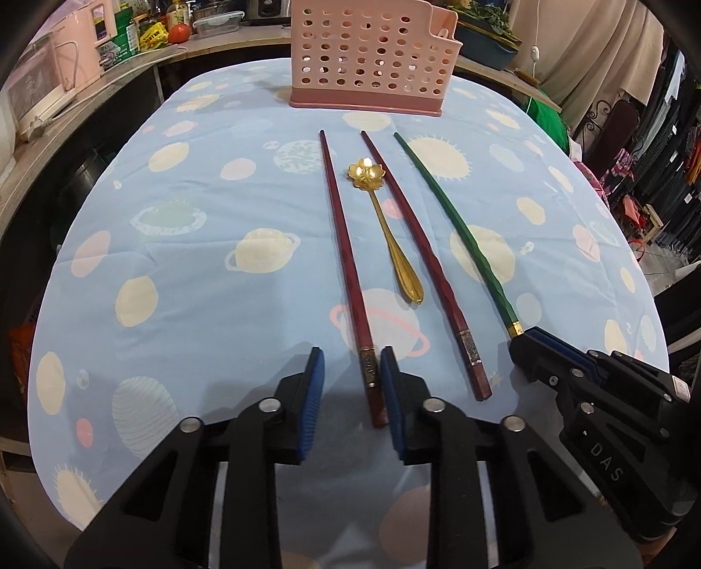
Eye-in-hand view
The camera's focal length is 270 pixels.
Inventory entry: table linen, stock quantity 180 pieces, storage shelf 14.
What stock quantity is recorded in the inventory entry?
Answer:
180 pieces
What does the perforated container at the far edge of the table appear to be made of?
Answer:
It appears to be made of plastic.
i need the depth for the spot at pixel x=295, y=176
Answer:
Roughly 0.187 m
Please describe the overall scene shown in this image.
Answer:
A table covered with a light blue cloth bearing planet-like designs holds several slender utensils and a pink perforated basket. Black gripper jaws extend into the view from the bottom and the right. A cluttered counter is visible behind the table, and clothing hangs on the right.
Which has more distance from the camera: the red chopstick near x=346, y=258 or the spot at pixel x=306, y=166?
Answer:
The spot at pixel x=306, y=166
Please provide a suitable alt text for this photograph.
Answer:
Chopsticks and a gold-coloured spoon lie on a table with a patterned cloth, with black gripper jaws in the foreground.
